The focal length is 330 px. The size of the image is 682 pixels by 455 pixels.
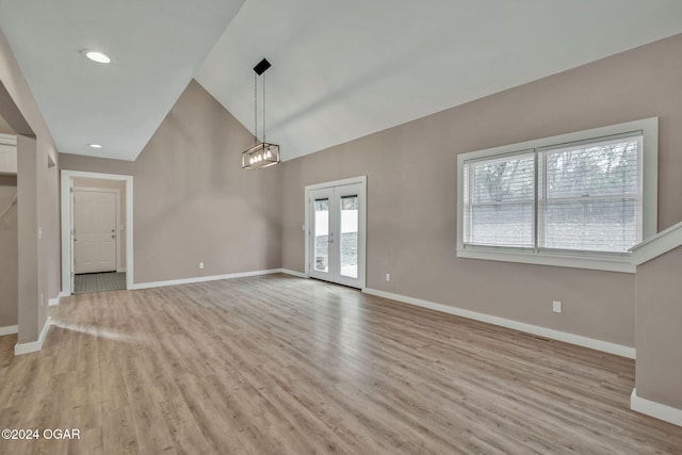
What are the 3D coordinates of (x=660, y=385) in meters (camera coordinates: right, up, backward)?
(2.06, -1.02, -2.12)

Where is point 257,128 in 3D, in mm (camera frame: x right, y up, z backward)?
(-1910, 2263, -7480)

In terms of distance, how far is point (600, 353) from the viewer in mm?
3191

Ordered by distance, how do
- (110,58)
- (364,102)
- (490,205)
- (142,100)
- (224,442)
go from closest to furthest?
(224,442) → (110,58) → (142,100) → (490,205) → (364,102)

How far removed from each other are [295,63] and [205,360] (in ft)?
14.4

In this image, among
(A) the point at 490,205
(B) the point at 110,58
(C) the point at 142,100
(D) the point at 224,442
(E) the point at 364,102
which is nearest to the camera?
(D) the point at 224,442

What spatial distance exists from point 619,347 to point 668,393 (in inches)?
47.8

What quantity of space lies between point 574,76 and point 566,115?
0.39 meters

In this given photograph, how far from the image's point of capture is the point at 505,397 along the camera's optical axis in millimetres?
2367

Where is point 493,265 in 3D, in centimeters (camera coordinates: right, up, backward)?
(192, -48, -411)

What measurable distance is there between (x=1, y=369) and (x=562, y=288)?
17.7 ft

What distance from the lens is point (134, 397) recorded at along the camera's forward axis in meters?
2.38

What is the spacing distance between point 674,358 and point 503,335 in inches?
66.6

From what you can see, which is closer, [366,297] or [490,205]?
[490,205]

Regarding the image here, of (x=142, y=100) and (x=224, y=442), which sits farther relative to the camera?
(x=142, y=100)

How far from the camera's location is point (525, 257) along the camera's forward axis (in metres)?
3.79

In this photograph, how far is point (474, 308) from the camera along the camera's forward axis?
429 centimetres

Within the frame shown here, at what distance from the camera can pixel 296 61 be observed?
16.7ft

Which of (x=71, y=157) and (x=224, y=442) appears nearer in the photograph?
(x=224, y=442)

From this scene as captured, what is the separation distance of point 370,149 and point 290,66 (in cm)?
188

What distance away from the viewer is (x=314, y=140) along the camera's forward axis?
22.2 feet

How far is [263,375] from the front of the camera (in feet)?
8.95

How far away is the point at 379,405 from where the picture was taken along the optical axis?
227cm
